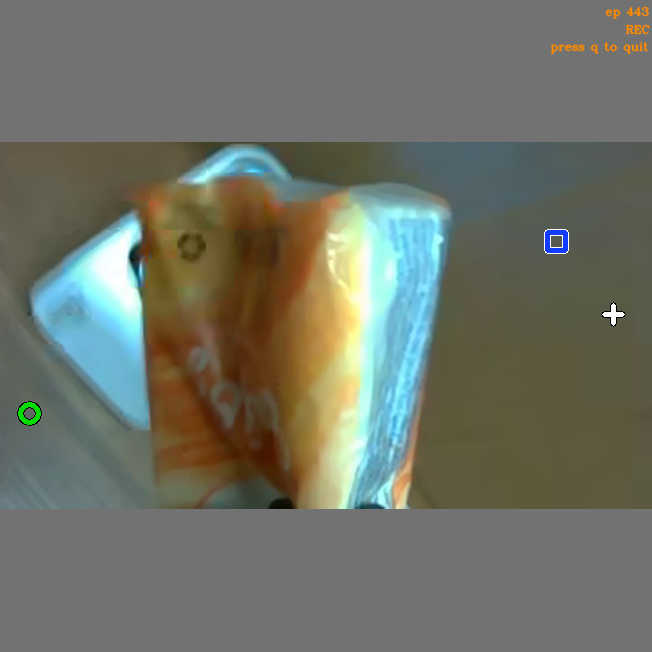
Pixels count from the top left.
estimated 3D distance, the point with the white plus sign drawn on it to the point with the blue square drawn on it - 4.8 centimetres
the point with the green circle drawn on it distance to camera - 26.9 centimetres
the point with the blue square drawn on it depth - 28.5 centimetres
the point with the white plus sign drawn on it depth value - 28.9 centimetres
